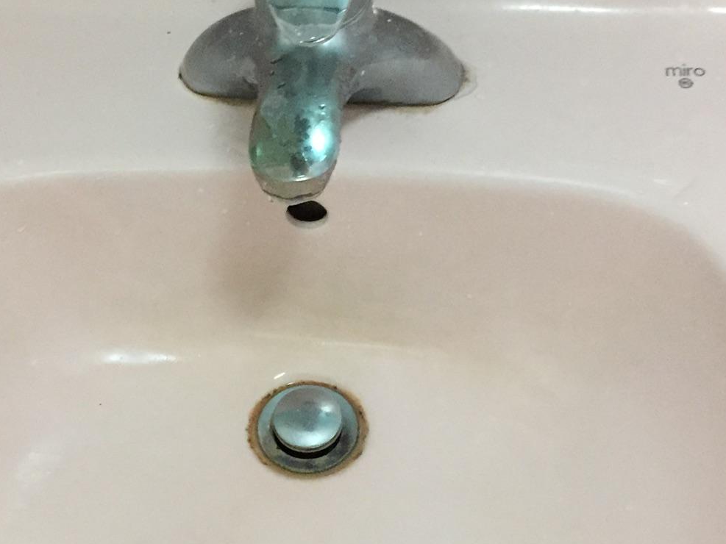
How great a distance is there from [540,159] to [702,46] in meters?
0.11

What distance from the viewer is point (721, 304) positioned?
0.47 meters

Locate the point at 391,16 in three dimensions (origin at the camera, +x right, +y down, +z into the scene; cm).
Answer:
(1, -11, 50)

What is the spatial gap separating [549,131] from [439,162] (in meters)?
0.05

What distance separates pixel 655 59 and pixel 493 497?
0.73 ft

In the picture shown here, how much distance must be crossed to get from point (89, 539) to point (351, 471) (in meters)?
0.13

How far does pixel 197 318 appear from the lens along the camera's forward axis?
0.57 m

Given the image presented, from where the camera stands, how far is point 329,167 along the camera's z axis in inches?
16.9

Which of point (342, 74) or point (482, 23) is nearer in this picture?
point (342, 74)

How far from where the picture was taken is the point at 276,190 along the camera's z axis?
1.41 ft

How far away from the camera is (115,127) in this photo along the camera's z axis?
1.69 ft

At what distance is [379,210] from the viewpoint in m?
0.52

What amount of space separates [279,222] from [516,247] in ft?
0.37

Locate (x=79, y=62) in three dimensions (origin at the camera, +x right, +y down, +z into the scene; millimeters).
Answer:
(-138, -102, 540)

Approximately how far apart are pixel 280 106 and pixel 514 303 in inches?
6.7

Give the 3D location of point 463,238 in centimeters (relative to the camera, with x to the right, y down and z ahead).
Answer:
(5, -2, 53)

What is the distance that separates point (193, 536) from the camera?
0.51 metres

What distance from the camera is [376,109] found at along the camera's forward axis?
520mm

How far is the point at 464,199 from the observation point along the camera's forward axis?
51 cm
